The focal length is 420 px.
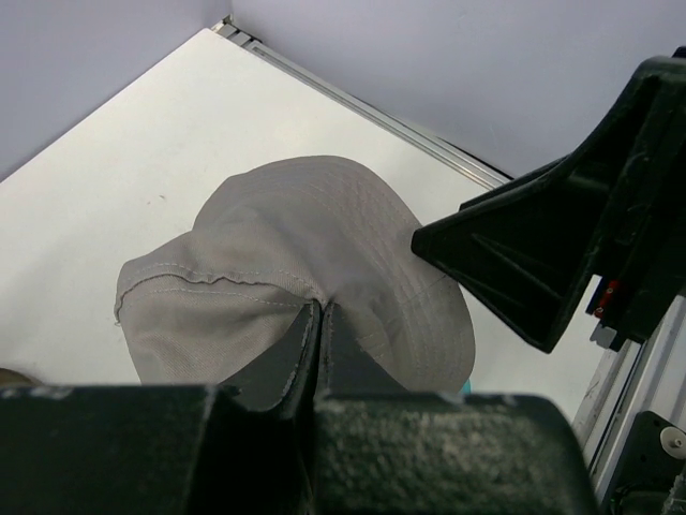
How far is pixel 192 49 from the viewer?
624mm

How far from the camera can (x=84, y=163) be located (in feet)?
1.751

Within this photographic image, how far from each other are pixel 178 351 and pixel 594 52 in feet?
1.542

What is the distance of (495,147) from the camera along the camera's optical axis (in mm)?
575

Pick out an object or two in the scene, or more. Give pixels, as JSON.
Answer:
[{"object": "grey hat", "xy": [306, 220]}]

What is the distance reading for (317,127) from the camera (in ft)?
1.882

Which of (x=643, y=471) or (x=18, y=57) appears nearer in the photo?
(x=643, y=471)

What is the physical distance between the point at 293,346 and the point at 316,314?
28 mm

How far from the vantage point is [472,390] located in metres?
0.440

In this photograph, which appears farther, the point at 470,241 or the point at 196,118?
the point at 196,118

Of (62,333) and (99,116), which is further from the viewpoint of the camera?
(99,116)

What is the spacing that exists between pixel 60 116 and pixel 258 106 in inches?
10.01

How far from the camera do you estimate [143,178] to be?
1.735ft

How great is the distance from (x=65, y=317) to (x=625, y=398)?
24.03 inches

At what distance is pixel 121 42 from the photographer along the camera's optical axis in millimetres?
552

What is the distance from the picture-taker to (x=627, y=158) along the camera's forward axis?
0.419 ft

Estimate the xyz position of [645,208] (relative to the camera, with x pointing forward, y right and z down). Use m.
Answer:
(0.123, 0.090, -0.016)

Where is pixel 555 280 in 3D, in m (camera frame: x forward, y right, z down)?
(0.158, 0.081, 0.007)
